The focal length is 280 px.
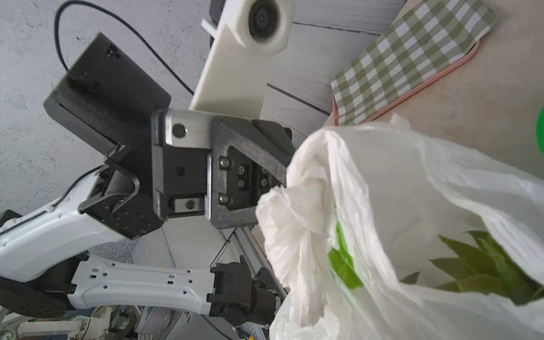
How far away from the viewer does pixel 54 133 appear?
23.60 inches

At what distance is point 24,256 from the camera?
34.3 cm

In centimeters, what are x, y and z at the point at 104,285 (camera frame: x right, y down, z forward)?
(-24.0, 15.8, 41.1)

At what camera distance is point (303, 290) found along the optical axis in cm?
10.6

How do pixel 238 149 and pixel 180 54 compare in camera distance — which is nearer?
pixel 238 149

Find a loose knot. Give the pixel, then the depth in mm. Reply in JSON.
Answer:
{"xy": [298, 204], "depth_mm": 107}

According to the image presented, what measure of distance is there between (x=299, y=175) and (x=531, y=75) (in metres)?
0.46

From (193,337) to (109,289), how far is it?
37.1cm

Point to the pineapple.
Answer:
(480,263)

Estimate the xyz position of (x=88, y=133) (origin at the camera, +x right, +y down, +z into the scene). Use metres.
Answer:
(-0.136, -0.024, 0.230)

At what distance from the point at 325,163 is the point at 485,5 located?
0.59 metres

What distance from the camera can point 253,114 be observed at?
20.9 centimetres

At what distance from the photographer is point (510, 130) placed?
356 millimetres

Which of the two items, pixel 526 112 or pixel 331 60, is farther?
pixel 331 60

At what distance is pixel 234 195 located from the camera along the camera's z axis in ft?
0.58

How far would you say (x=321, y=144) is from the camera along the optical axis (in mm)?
113

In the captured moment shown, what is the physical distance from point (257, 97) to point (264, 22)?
4.4 centimetres

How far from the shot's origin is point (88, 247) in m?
0.34
